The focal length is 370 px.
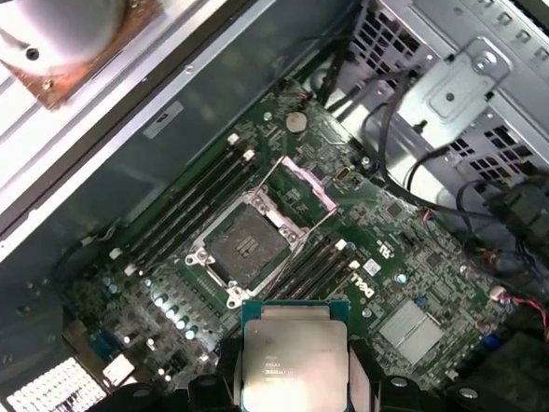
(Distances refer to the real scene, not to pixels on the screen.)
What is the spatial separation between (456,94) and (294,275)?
0.20 metres

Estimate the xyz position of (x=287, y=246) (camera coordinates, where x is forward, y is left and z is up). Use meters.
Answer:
(0.340, -0.012, -0.037)

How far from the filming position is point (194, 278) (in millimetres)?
340

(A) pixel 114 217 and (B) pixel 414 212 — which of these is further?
(B) pixel 414 212

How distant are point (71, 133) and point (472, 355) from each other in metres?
0.44

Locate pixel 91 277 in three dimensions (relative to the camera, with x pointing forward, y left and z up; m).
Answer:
(0.341, 0.170, -0.066)

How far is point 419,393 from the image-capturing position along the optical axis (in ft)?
0.35

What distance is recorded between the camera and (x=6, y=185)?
369mm

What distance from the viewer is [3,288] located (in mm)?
241

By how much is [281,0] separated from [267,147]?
152 mm

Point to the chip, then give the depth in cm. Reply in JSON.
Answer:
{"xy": [293, 365], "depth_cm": 14.9}

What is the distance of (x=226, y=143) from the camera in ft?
1.11

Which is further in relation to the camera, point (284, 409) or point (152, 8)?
point (152, 8)

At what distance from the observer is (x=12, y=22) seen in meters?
0.30

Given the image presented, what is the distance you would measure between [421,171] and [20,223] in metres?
0.33

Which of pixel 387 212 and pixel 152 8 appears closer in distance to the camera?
pixel 387 212

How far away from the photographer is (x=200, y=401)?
0.10m

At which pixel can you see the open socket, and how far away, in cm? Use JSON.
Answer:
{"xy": [247, 248], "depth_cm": 34.0}

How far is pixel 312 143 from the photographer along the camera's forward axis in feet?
1.15
